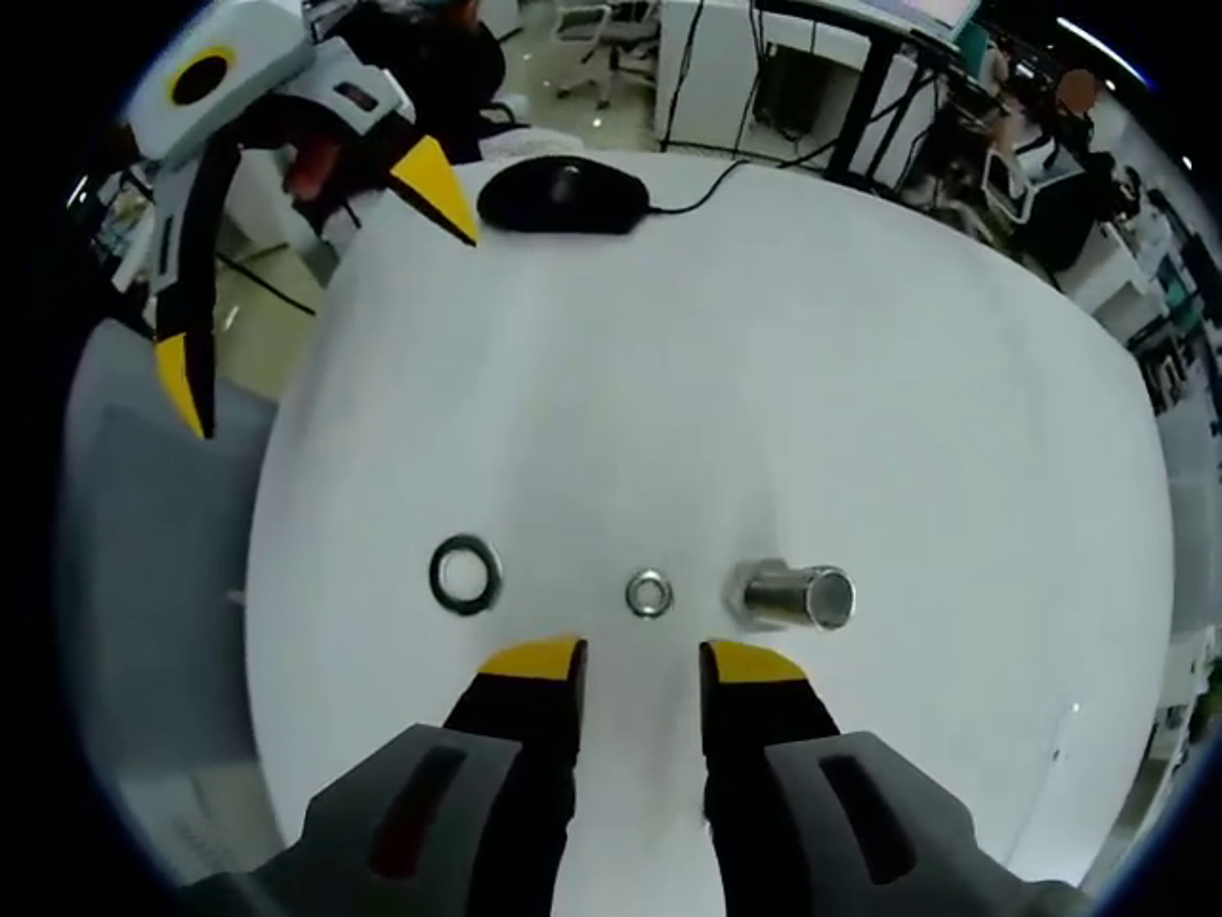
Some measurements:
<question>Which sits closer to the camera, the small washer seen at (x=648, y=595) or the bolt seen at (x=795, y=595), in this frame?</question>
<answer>The bolt</answer>
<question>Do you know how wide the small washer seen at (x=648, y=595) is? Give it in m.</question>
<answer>0.020m</answer>
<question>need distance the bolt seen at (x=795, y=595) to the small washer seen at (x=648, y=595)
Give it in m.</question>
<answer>0.070m</answer>
